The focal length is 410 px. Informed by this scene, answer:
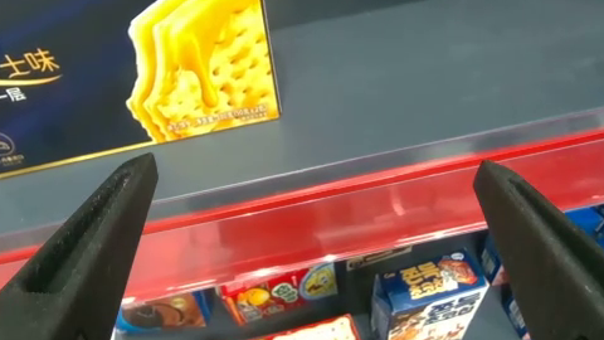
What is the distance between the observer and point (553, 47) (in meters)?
0.250

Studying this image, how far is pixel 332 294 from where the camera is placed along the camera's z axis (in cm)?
54.1

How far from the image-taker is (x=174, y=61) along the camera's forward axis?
0.607ft

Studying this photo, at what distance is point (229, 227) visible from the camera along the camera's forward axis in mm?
202

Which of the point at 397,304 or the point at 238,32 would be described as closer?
the point at 238,32

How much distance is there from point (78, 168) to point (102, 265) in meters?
0.143

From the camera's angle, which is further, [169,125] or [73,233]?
[169,125]

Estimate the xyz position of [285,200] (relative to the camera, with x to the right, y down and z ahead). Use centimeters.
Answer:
(-0.8, 1.5, 20.1)

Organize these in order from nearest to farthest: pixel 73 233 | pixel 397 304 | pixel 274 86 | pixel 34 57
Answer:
1. pixel 73 233
2. pixel 34 57
3. pixel 274 86
4. pixel 397 304

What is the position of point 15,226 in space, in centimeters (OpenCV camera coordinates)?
(-13.7, 2.7, 18.9)

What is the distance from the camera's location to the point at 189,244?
7.95 inches

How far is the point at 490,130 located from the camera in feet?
0.690

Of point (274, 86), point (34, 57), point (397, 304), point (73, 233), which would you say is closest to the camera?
point (73, 233)

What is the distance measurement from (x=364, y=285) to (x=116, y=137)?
0.421 meters

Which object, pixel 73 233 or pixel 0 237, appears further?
pixel 0 237

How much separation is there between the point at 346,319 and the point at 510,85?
12.36 inches

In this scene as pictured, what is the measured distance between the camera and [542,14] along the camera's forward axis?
273mm

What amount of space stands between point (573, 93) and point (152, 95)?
0.214 meters

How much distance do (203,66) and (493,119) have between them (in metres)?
0.146

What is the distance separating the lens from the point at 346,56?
25.6cm

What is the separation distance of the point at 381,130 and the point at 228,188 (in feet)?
0.272

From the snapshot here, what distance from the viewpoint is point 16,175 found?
0.208m

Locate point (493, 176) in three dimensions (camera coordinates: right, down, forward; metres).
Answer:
(0.053, 0.002, 0.117)
